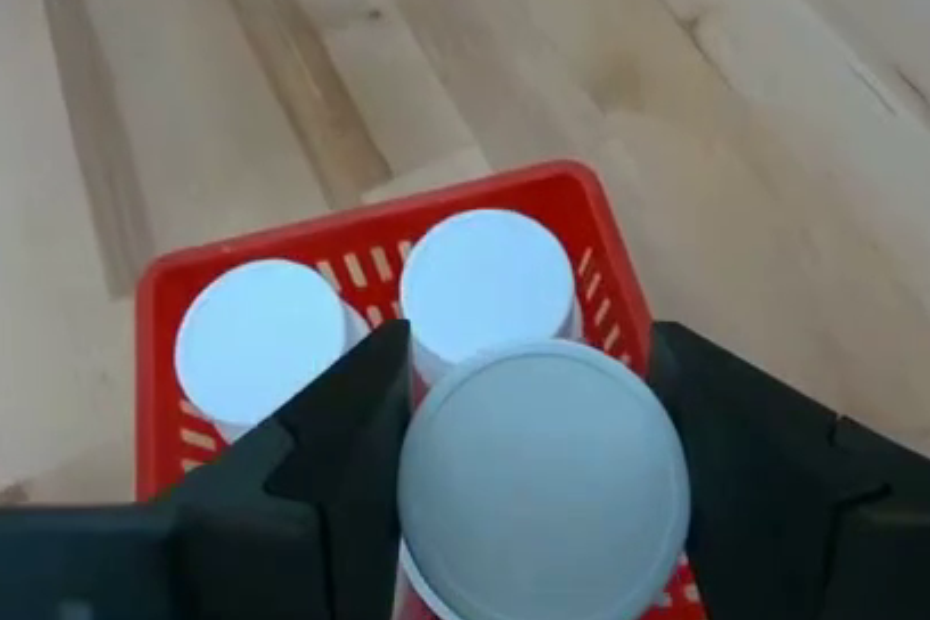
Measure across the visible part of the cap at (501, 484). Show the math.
Real span ≈ 3.4 cm
Opposite edges: (400, 484), (687, 484)
Apparent span = 687 - 400 = 287 px
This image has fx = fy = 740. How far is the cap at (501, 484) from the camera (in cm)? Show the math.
Distance from the camera = focal length · real span / apparent span = 740 · 3.4 / 287 = 8.8 cm
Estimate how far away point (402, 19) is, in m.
0.286
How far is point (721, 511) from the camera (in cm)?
8.2
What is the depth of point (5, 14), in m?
0.306
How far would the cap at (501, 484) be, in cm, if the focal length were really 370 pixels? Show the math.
Distance from the camera = focal length · real span / apparent span = 370 · 3.4 / 287 = 4.4 cm
